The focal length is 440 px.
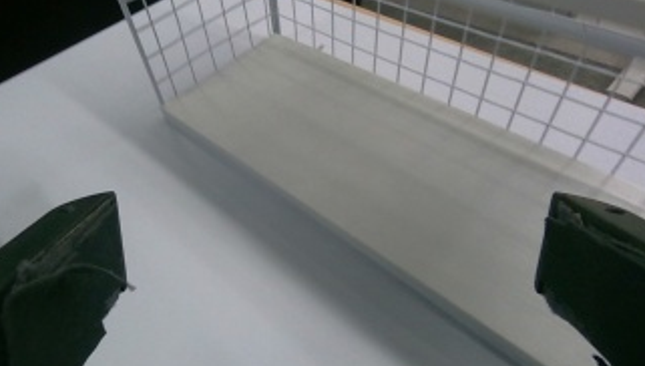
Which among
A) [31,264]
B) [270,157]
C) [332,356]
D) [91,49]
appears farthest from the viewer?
[91,49]

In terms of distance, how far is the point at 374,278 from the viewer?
0.29m

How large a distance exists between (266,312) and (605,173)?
252 millimetres

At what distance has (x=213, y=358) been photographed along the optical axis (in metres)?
0.26

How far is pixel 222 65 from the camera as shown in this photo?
446mm

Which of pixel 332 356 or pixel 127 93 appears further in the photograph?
pixel 127 93

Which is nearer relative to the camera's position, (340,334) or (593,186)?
(340,334)

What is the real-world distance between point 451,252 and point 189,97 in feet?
0.86

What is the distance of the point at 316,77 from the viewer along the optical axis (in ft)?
1.33

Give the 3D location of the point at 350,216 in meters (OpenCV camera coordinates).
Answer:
(0.019, 0.023, 0.303)

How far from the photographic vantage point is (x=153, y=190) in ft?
1.14

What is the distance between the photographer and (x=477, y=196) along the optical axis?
30.9cm

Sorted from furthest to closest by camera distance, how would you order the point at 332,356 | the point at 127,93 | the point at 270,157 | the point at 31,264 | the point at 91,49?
the point at 91,49 → the point at 127,93 → the point at 270,157 → the point at 332,356 → the point at 31,264

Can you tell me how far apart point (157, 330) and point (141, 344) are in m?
0.01

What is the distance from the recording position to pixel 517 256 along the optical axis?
0.28 metres

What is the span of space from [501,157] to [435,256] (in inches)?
4.02

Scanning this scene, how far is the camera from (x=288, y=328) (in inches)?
10.64

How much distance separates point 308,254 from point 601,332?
9.19 inches

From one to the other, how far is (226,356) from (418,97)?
0.839 feet

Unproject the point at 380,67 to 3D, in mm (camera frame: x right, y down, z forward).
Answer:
(57, -114, 437)

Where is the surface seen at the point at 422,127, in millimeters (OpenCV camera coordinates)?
(79, -44, 354)

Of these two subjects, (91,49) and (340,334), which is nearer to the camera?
(340,334)

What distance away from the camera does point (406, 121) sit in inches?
14.18
